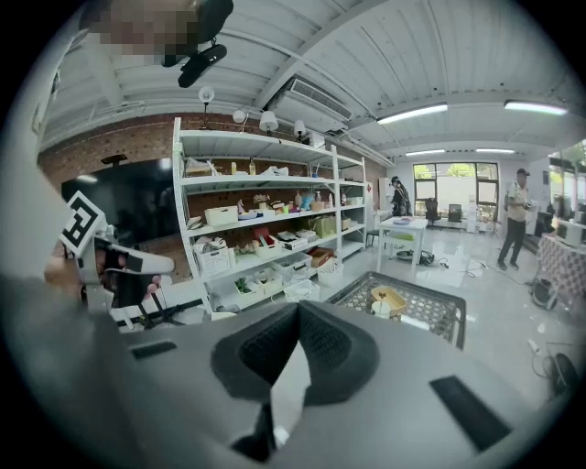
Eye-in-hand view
Depth comparison of point (399, 131) and point (354, 286): the farther is point (399, 131).
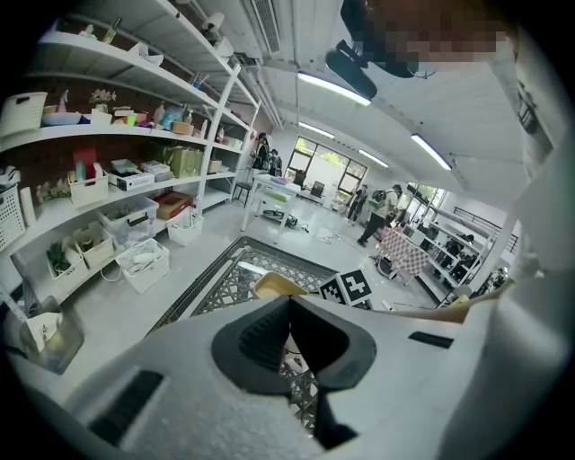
Depth comparison of point (293, 235) and point (339, 241): the farther is point (339, 241).
